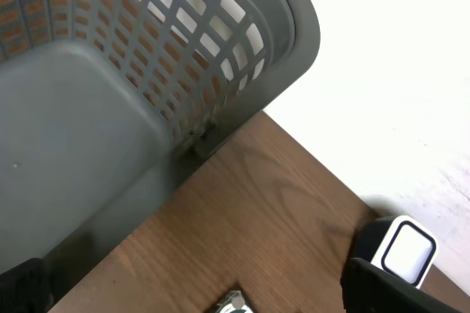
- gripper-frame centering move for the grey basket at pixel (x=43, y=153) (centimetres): left: 17.7, down: 6.9
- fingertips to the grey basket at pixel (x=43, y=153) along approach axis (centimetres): 26.1
